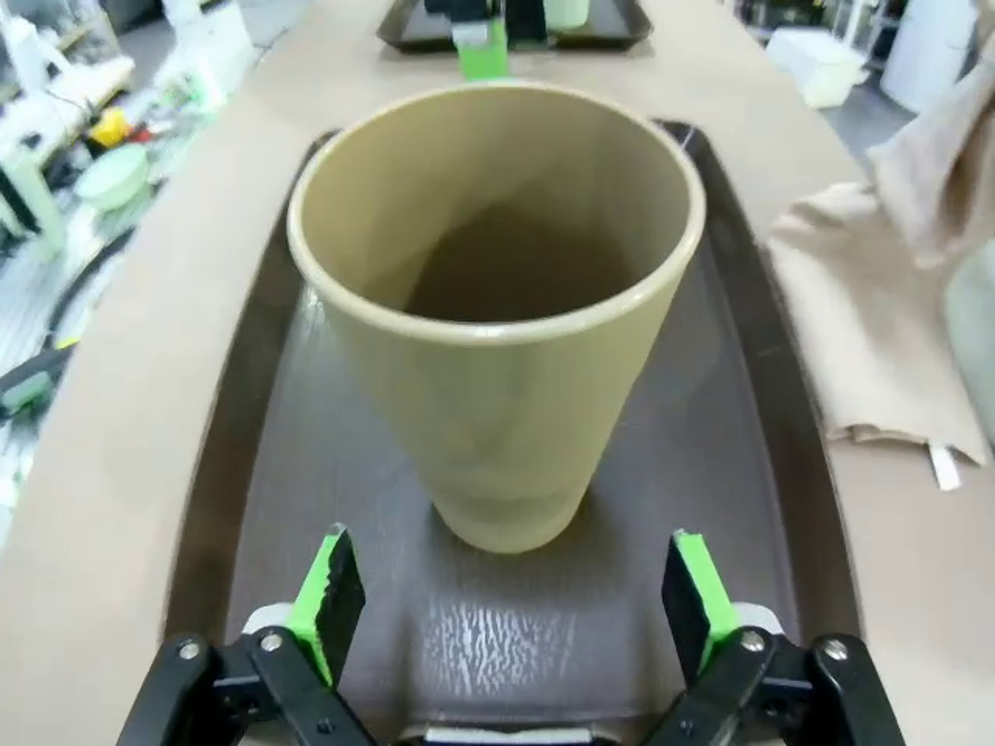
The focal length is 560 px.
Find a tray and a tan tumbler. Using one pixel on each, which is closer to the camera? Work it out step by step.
Tray: pixel (551, 633), depth ≈ 21.2 cm
Tan tumbler: pixel (495, 237), depth ≈ 17.5 cm
Depths: 17.5 < 21.2
Answer: tan tumbler
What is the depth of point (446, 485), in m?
0.163
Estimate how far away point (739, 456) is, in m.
0.249
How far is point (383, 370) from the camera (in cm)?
10.9
